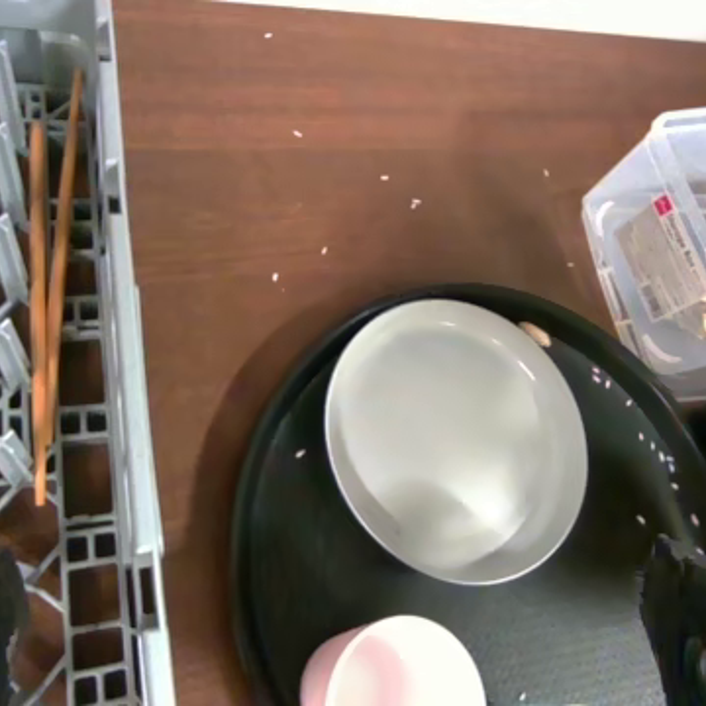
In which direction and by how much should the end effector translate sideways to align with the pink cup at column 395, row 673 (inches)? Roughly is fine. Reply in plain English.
For the fingers to line up with the pink cup at column 395, row 673, the hand should shift 1 inch to the right.
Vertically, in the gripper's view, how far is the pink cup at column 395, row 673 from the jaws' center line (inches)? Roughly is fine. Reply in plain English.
Measured in the wrist cam image, the pink cup at column 395, row 673's vertical distance from the end effector's aim line is 7 inches down.
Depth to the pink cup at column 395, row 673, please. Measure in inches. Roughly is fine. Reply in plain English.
From the viewpoint of this photo, the pink cup at column 395, row 673 is 11 inches away.
